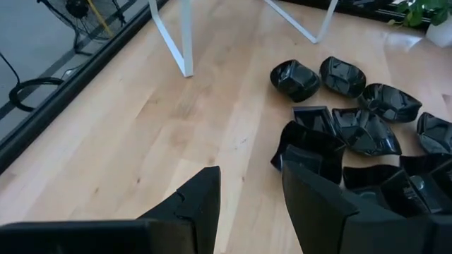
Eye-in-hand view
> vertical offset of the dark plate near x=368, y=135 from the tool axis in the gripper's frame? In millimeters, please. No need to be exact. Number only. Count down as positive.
67
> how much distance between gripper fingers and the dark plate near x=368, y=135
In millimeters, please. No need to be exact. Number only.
299
